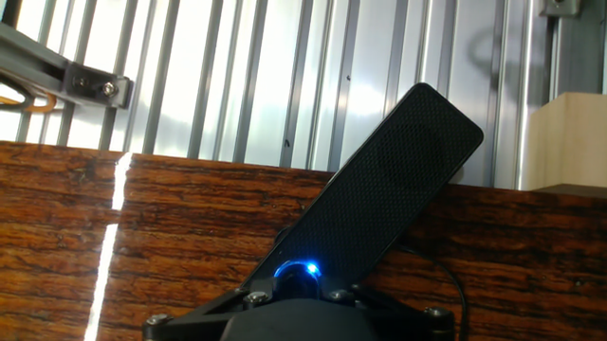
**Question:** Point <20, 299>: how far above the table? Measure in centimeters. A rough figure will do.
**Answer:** 0

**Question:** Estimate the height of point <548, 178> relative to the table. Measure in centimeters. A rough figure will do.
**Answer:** 4

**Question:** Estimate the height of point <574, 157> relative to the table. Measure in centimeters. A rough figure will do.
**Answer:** 6

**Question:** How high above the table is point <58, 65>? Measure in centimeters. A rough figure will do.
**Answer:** 5

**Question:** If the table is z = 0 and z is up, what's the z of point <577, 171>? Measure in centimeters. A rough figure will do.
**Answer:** 6

